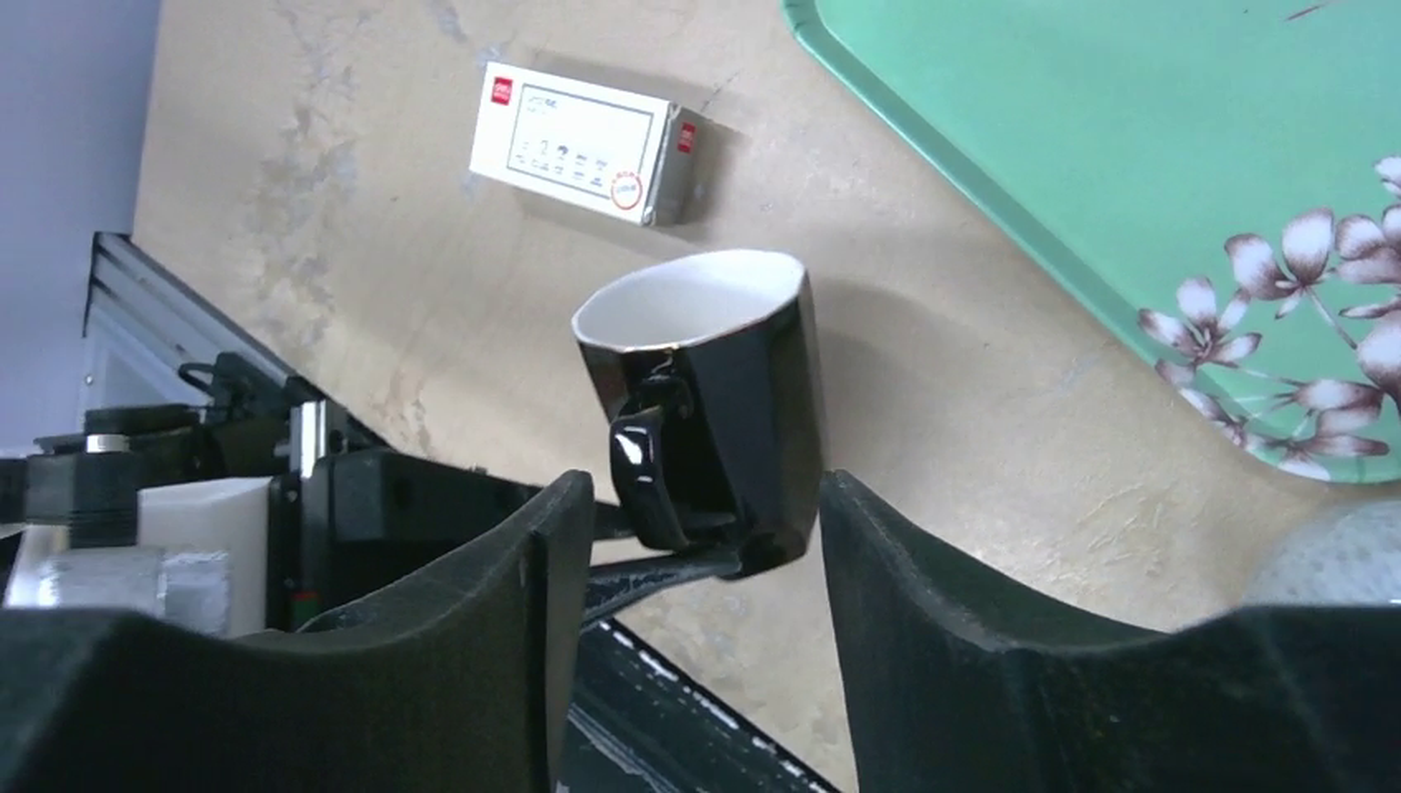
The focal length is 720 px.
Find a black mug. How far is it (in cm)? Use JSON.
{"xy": [693, 331], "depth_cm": 22.1}
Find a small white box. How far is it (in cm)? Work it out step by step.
Pixel: (580, 141)
Edge pixels: (571, 202), (597, 86)
Size in the image = sqrt((597 - 571)^2 + (202 - 86)^2) = 119 px
True size: about 5.3 cm
Depth = focal length * true size / size in the image = 720 * 5.3 / 119 = 32.1 cm
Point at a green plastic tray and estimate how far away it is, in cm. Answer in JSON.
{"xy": [1165, 136], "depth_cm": 25.6}
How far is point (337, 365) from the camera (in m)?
0.485
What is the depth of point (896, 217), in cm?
30.6
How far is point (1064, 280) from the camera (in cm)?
26.4
